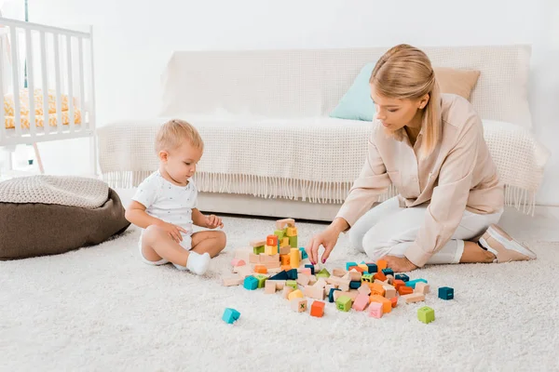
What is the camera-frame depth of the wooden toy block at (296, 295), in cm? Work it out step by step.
Edges: (287, 297), (302, 293)
Physical size parallel to the image plane ≈ 4.0 cm
Size in pixels = √((302 - 287)² + (297 - 293)²) = 16 px
Focal length ≈ 550 px
Distance = focal length · physical size / size in pixels = 550 · 4.0 / 16 = 137.5 cm
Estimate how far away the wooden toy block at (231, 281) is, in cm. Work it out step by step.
Edges: (222, 281), (243, 279)
Physical size parallel to the image plane ≈ 6.0 cm
Size in pixels = √((243 - 222)² + (281 - 279)²) = 21 px
Distance = focal length · physical size / size in pixels = 550 · 6.0 / 21 = 157.1 cm
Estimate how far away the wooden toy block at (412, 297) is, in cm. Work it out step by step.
Edges: (402, 300), (425, 295)
Physical size parallel to the image plane ≈ 6.0 cm
Size in pixels = √((425 - 402)² + (300 - 295)²) = 24 px
Distance = focal length · physical size / size in pixels = 550 · 6.0 / 24 = 137.5 cm
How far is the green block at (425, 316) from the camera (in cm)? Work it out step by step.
Edges: (417, 314), (434, 314)
Physical size parallel to the image plane ≈ 4.2 cm
Size in pixels = 434 - 417 = 17 px
Distance = focal length · physical size / size in pixels = 550 · 4.2 / 17 = 135.9 cm
